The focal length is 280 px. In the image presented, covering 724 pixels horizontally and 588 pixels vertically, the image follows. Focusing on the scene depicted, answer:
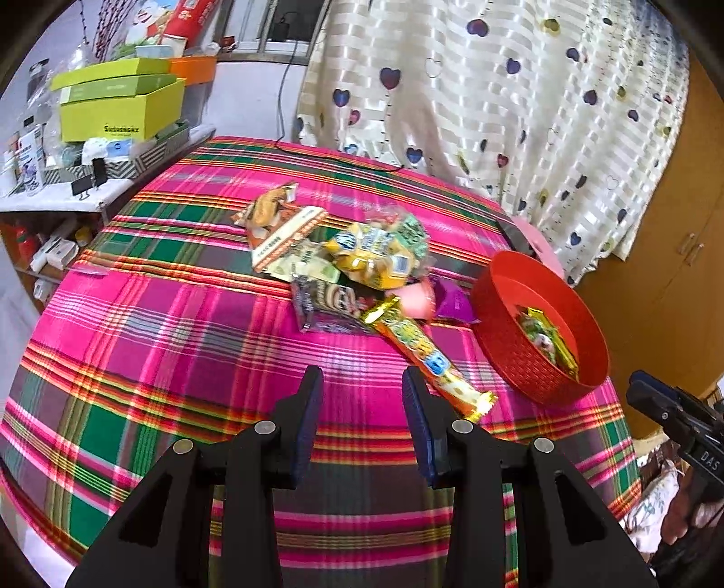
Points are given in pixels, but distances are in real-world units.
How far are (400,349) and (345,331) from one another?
0.05 m

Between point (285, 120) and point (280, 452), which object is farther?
point (285, 120)

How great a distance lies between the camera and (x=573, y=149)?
1.878 ft

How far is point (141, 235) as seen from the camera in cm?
24.4

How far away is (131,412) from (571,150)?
1089 millimetres

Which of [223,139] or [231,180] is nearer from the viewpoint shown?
[231,180]

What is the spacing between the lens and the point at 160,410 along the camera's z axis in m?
0.15

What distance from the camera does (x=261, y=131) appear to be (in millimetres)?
637

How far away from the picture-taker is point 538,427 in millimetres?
221

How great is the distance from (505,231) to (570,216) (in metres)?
0.53

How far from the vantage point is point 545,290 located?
14.45 inches

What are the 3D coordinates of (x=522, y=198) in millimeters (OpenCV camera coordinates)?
(534, -346, 754)

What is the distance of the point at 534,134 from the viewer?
1.970 feet

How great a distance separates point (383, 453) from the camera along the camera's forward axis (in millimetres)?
177

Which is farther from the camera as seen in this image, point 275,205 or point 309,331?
point 275,205

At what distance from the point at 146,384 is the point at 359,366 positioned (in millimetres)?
171

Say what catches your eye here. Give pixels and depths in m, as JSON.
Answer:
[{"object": "curtain", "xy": [489, 100], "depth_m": 0.531}, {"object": "red basket", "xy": [507, 344], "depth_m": 0.239}, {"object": "long orange bar", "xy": [426, 358], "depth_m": 0.217}]

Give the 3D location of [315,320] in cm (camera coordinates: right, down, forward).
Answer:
(-3.4, 1.3, 20.9)
